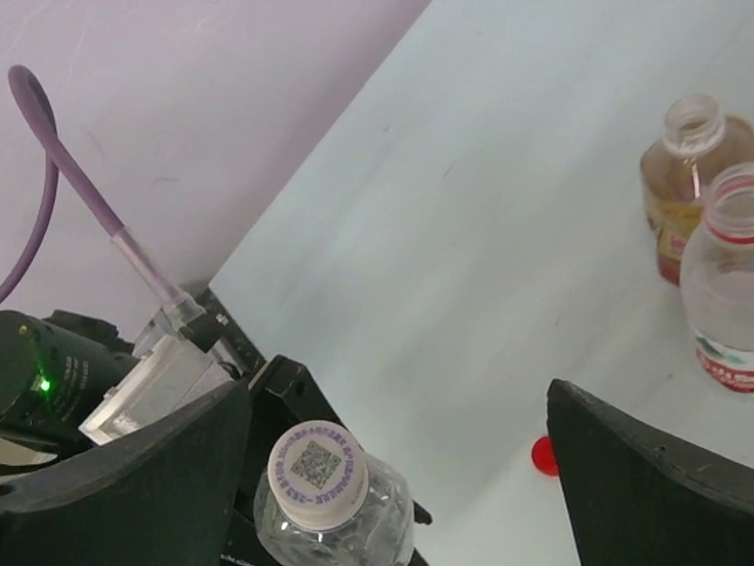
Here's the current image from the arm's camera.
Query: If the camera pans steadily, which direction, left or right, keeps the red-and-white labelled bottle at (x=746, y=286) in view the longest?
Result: right
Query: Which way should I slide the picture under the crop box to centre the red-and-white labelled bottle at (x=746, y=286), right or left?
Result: left
